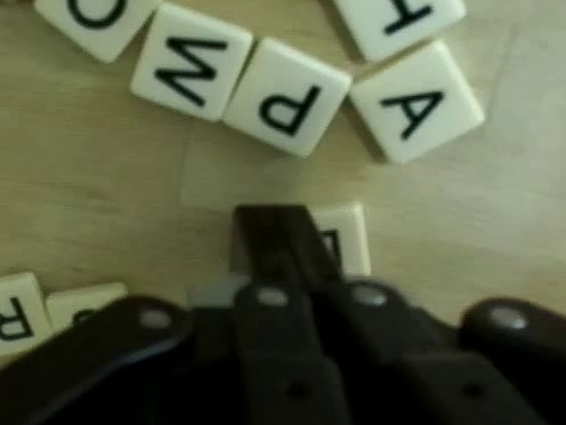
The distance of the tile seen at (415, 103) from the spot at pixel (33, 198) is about 8.0 centimeters.
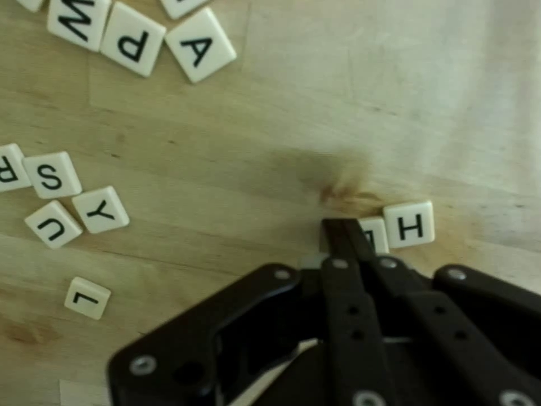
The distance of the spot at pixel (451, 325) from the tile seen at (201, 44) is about 11.4 centimeters.
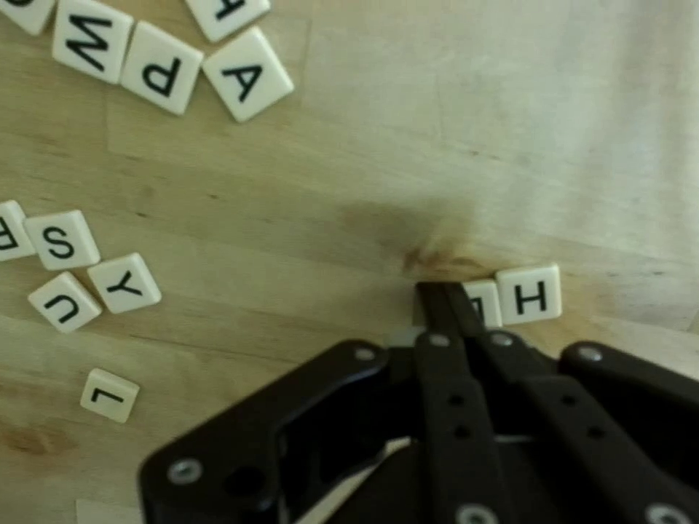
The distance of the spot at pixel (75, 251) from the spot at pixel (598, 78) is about 16.4 centimeters.
